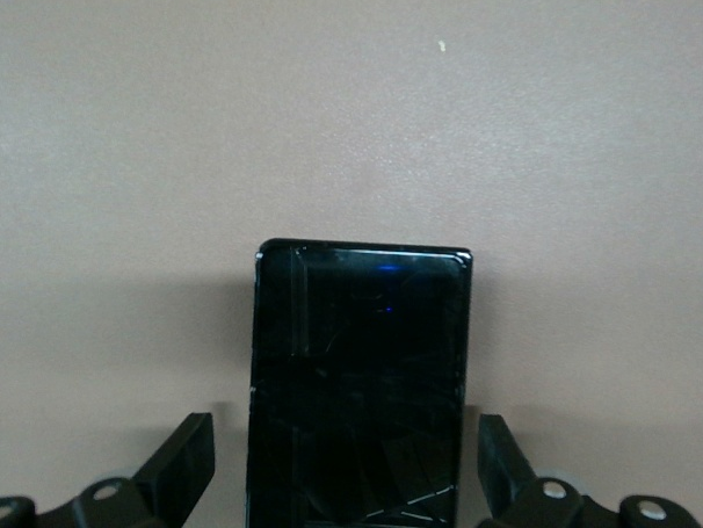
Input: How far do you have to raise or lower the gripper, in its own frame, to point straight at the glossy black slab phone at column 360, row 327 (millimeters)?
Output: 41 millimetres up
Input: Where does the glossy black slab phone sit laterally compared with the fingertips (millimeters)?
Output: 6 millimetres right
